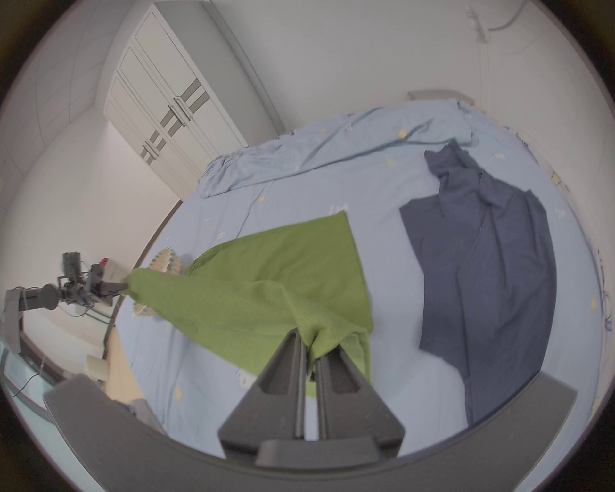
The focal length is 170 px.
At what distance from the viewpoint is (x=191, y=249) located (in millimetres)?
583

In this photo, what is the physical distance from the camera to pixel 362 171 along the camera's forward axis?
1.474 feet

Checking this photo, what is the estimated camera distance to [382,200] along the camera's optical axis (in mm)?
359

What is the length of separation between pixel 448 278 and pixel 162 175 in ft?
8.693

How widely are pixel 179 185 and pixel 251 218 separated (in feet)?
6.480

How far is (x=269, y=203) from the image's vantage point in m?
0.532

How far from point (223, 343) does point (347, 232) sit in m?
0.341

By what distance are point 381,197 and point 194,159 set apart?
1748 millimetres

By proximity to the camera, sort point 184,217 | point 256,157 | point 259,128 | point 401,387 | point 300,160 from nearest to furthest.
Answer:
point 401,387 < point 300,160 < point 256,157 < point 184,217 < point 259,128

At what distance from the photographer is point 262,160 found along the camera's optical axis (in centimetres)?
68.3

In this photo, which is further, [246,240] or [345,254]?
[246,240]

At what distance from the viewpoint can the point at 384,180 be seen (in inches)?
15.53

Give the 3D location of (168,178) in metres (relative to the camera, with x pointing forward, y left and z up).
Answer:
(1.625, 1.756, 0.855)

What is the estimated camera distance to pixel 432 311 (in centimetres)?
19.7

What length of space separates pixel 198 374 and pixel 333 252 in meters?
0.408

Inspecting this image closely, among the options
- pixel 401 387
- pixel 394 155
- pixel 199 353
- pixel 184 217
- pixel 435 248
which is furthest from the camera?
pixel 184 217

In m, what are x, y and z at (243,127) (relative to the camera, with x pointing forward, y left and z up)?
(1.047, 0.482, 0.905)

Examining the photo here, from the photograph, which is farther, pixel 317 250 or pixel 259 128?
pixel 259 128

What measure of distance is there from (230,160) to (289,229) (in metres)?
0.860

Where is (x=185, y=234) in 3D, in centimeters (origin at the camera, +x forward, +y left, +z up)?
(70.5, 59.6, 5.8)

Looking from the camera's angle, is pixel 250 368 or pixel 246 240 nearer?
pixel 250 368

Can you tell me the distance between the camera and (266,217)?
49.0 cm

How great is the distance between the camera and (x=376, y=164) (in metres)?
0.444
